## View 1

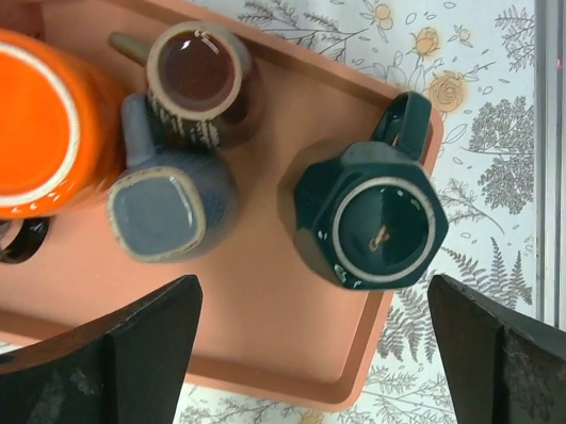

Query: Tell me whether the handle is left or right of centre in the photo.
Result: right
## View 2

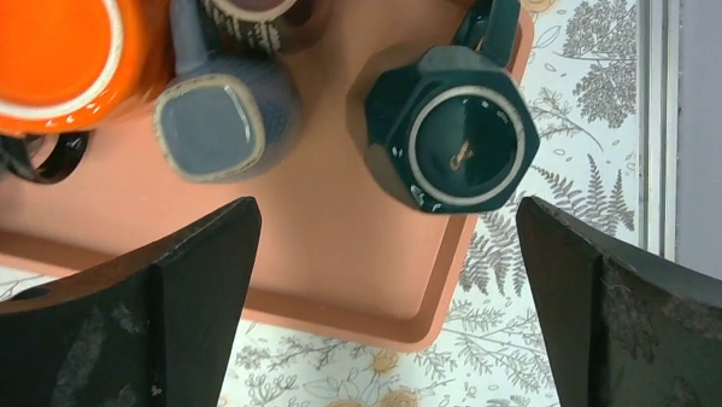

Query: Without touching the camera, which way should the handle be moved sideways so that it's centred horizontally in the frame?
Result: left
